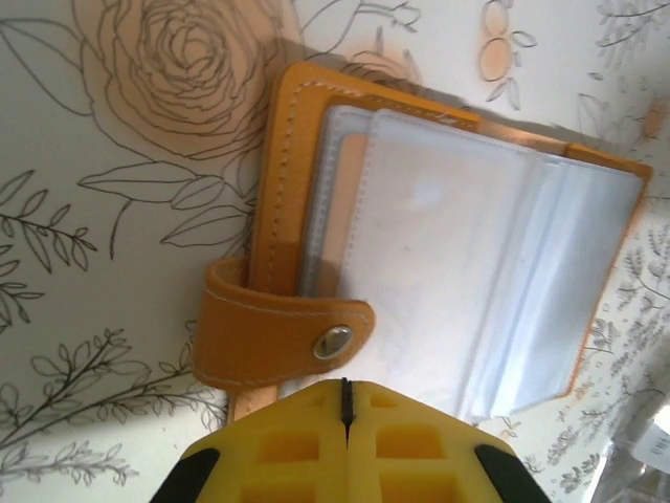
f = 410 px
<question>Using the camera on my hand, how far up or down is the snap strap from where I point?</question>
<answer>A correction of 21 mm up.</answer>
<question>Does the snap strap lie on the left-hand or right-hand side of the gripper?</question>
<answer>Going by the photo, left.</answer>
